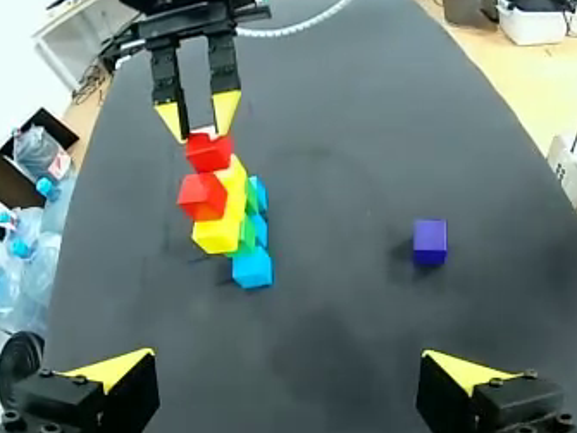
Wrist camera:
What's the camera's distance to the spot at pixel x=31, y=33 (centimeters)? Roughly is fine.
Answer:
209
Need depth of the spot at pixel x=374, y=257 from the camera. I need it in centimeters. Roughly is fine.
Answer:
35
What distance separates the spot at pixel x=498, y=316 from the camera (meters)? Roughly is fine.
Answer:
0.28
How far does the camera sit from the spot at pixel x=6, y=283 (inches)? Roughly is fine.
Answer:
42
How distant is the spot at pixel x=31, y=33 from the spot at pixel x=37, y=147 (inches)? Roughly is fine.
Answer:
50
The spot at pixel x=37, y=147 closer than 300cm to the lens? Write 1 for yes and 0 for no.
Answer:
1
